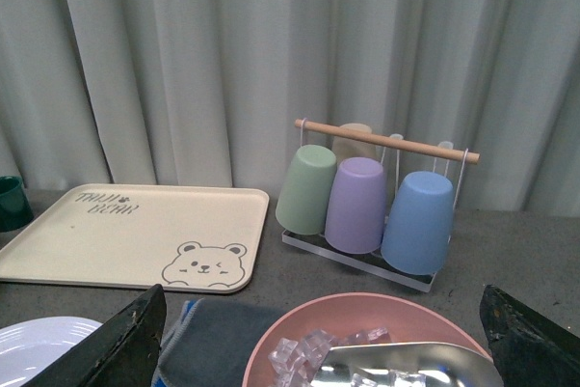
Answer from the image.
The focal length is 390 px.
<question>Which border of the frame, right or left, lies nearest the plate near (x=16, y=352)?</question>
<answer>left</answer>
<question>Between saying the shiny metal scoop near (x=460, y=374) is on the photo's right and saying it is on the photo's left, which is the mistake, the first or the second?</question>
<answer>the second</answer>
<question>Seen from the camera, would moving rightward make the gripper's sideways miss of the shiny metal scoop near (x=460, y=374) worse?</question>
<answer>no</answer>
